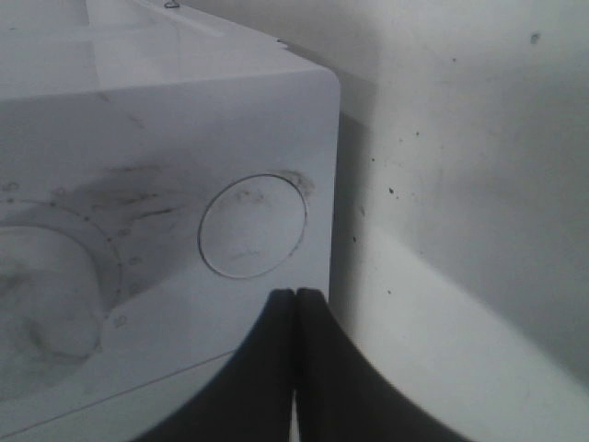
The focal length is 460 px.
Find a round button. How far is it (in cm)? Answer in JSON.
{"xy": [252, 226], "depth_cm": 13.9}
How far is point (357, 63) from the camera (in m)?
0.155
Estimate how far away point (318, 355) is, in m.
0.084
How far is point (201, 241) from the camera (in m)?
0.132
